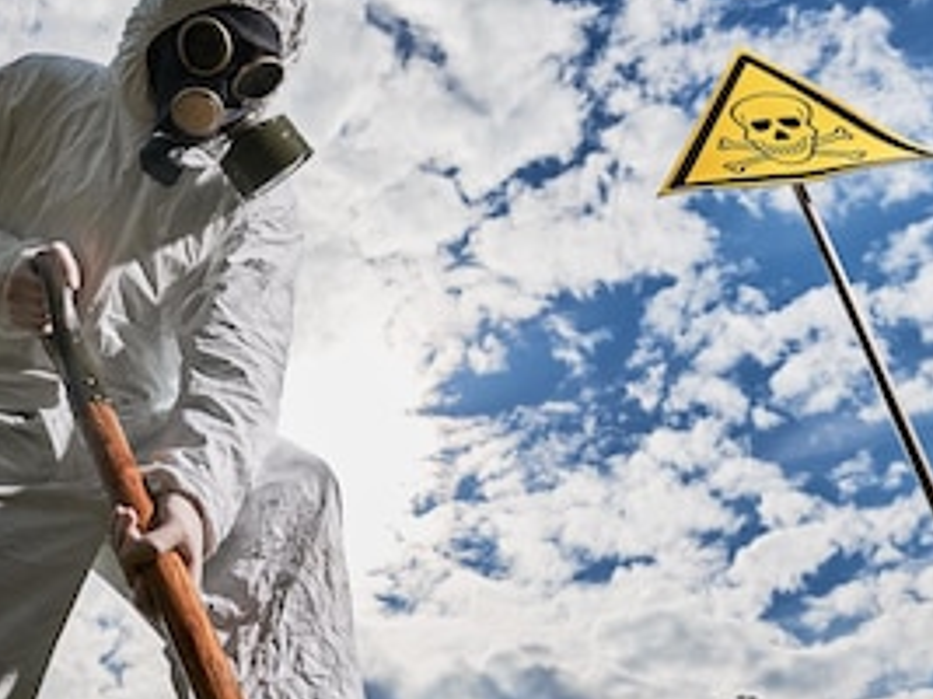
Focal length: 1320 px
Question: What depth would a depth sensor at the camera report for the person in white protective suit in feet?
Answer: About 6.0 ft.

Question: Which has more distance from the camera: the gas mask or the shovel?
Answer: The gas mask.

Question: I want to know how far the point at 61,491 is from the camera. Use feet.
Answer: About 5.9 ft.

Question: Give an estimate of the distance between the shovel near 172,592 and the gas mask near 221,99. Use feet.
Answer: About 2.7 ft.

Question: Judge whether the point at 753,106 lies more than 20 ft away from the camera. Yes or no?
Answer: No.

